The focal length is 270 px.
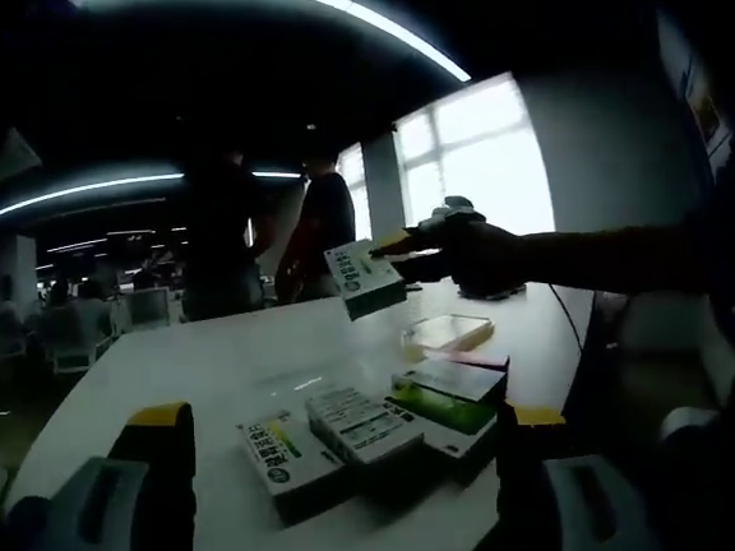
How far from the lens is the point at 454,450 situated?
17.4cm

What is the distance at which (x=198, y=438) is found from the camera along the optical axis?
0.23 meters

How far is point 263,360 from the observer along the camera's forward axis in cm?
51.4

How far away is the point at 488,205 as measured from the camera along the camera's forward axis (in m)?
2.24

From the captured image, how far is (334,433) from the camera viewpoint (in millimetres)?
184

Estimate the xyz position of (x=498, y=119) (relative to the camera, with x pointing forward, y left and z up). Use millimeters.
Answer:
(1952, -1214, 1423)

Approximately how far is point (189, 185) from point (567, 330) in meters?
1.45

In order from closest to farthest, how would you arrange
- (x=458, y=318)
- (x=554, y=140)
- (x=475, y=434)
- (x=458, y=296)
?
1. (x=475, y=434)
2. (x=458, y=318)
3. (x=458, y=296)
4. (x=554, y=140)

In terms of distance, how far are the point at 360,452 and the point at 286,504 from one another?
0.230 ft

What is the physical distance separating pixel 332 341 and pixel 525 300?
61.5cm

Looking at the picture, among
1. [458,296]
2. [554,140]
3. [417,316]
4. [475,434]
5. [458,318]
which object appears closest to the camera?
[475,434]

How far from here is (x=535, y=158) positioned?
1783mm

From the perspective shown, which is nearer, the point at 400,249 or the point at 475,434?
the point at 475,434

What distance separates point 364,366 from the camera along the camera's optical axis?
0.45m

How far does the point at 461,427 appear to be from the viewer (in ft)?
0.65

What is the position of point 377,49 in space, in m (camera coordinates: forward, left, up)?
(1.880, -0.127, 2.141)

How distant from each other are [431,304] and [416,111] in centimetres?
261.1

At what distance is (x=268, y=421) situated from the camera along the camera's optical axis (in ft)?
0.75

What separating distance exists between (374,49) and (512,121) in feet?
4.71

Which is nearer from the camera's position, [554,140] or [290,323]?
[290,323]

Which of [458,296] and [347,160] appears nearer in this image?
[458,296]

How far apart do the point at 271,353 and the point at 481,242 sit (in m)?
0.48

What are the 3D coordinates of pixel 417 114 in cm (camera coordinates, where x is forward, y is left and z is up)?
(263.2, -59.3, 182.7)
